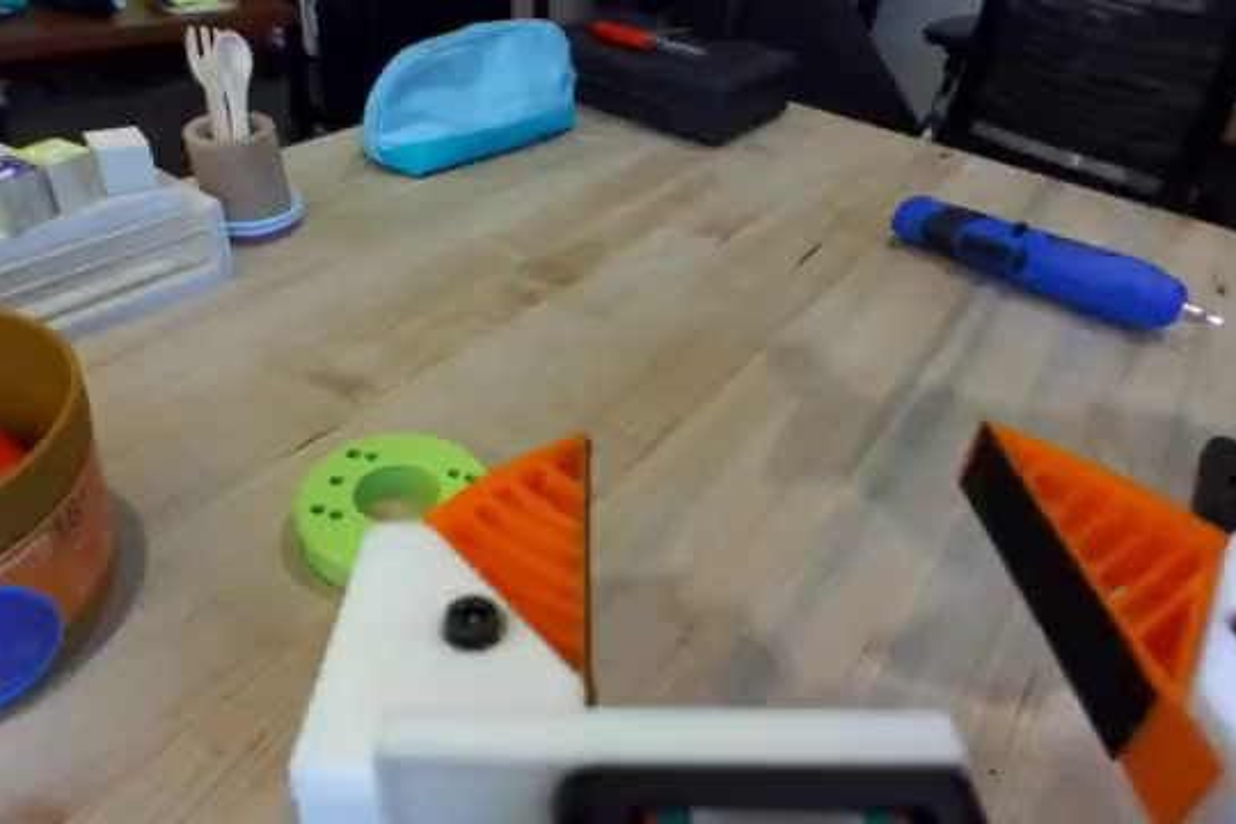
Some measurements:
| the screwdriver at pixel 1090,278 distance from lens (centimeters) | 57.9 |
| camera depth of the green disc at pixel 392,472 (centimeters) | 38.8 |
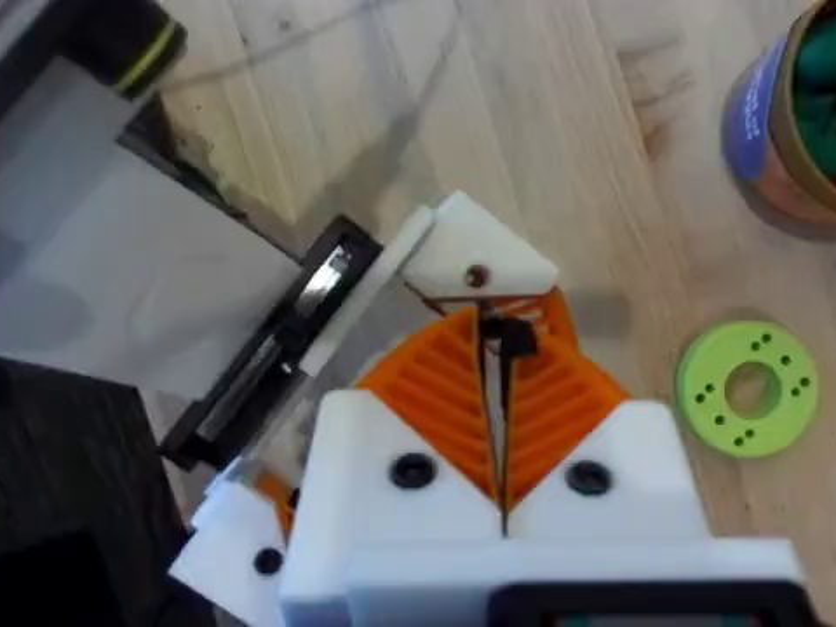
| the green disc at pixel 756,345 distance from lens (centimeters) | 41.0 |
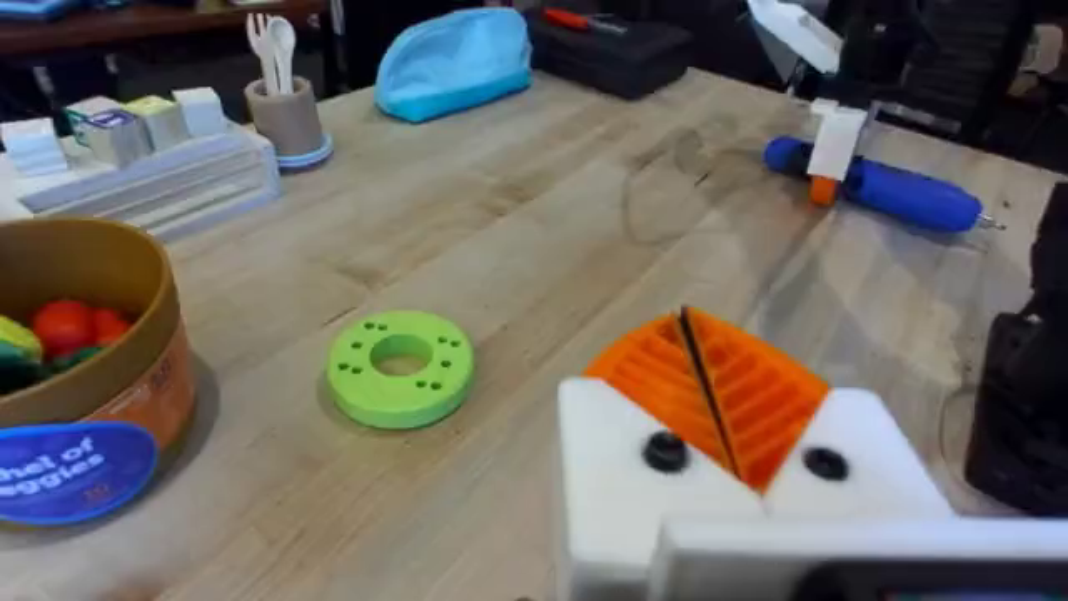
| the screwdriver at pixel 898,192 distance from lens (centimeters) | 57.9 |
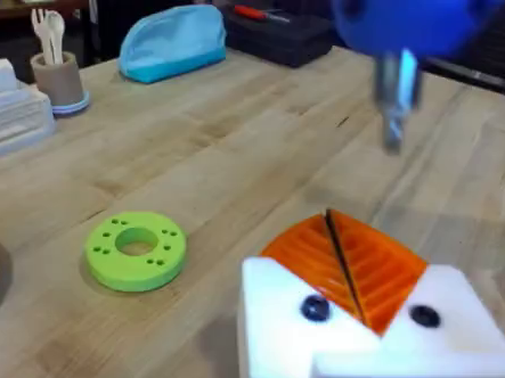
| the green disc at pixel 128,271 distance from lens (centimeters) | 34.6 |
